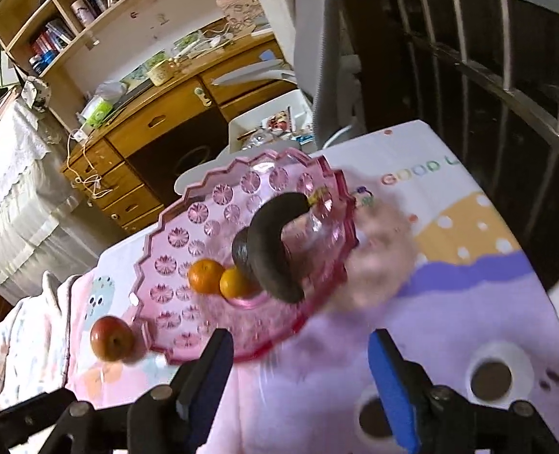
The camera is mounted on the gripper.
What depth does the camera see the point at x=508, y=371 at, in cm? 17.4
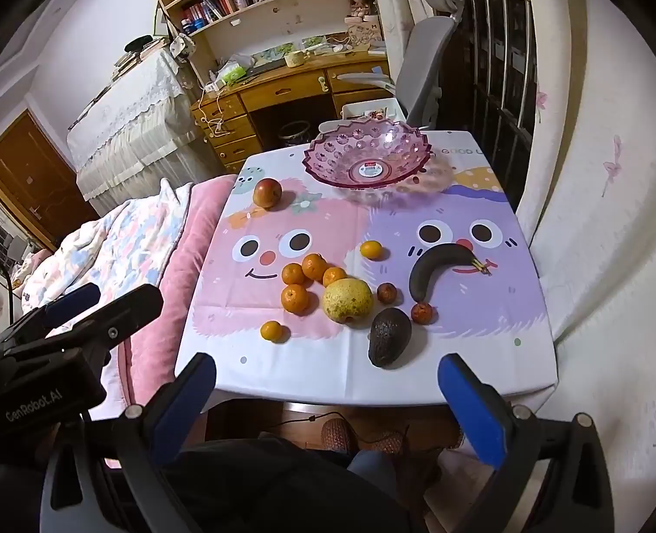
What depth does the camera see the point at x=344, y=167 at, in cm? 60.6
